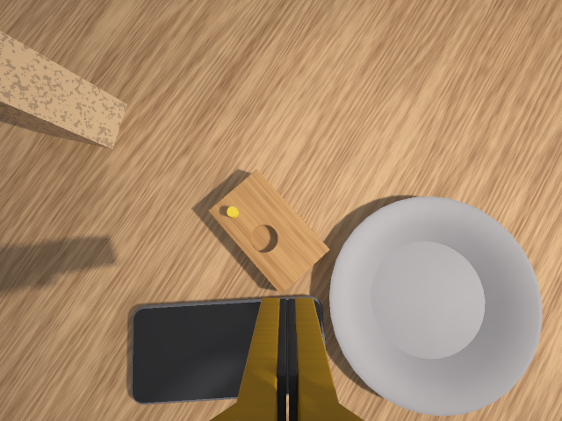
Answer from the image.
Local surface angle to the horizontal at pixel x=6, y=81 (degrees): 60°
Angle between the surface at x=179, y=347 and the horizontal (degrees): 0°
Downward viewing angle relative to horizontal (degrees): 82°
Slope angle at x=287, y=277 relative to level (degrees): 0°
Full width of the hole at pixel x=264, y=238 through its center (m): 0.02 metres
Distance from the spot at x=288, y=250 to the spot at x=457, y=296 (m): 0.15 metres
